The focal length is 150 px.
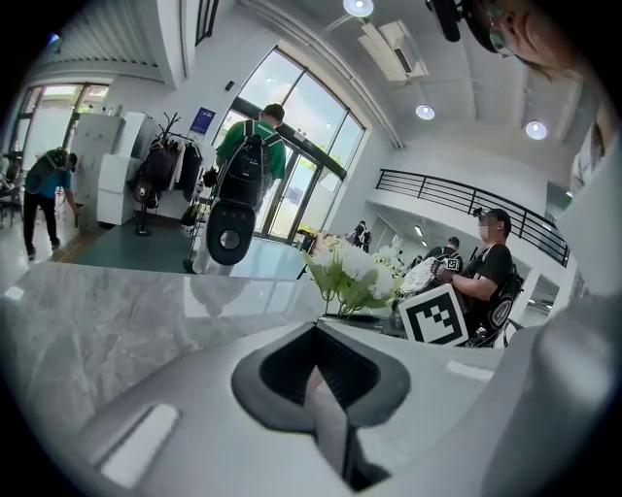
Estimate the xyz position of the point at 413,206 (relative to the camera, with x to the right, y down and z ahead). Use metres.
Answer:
(2.721, -1.179, 3.426)

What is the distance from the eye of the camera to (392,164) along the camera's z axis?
13.199 ft

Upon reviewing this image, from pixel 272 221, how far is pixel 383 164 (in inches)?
158.30

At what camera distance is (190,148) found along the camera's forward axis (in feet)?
5.04

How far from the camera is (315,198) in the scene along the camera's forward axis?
3797mm

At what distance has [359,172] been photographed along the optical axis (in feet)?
12.68

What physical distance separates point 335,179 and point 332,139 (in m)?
1.09

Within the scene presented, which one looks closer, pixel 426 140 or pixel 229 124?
pixel 229 124

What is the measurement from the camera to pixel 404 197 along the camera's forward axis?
3619mm

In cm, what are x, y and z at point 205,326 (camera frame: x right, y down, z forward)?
(-24.2, 17.4, 26.8)

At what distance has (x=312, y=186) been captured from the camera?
3601 mm

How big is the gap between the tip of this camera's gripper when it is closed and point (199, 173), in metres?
2.77

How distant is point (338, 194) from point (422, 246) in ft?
13.78

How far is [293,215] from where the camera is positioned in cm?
366.5

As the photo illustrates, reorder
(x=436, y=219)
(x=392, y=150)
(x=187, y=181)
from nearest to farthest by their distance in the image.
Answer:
(x=187, y=181), (x=436, y=219), (x=392, y=150)

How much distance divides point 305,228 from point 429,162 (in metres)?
4.08

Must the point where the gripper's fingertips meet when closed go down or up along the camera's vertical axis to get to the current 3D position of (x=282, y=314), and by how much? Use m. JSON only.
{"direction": "down", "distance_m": 0.145}

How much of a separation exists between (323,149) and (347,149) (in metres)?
0.91

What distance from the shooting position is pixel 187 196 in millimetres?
1787

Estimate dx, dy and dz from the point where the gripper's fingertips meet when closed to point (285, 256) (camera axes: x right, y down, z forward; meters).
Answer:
(-0.566, 0.088, 2.882)

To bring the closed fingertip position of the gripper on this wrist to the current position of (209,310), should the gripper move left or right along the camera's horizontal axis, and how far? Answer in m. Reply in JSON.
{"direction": "left", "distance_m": 0.271}

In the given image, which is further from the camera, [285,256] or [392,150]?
[392,150]

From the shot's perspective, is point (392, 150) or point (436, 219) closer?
point (436, 219)

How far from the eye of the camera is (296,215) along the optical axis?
3690mm

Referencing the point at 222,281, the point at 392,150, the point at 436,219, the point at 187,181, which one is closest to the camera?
the point at 222,281

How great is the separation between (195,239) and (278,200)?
195.2 cm

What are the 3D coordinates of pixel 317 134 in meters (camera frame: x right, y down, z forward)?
(0.121, -2.834, 3.058)
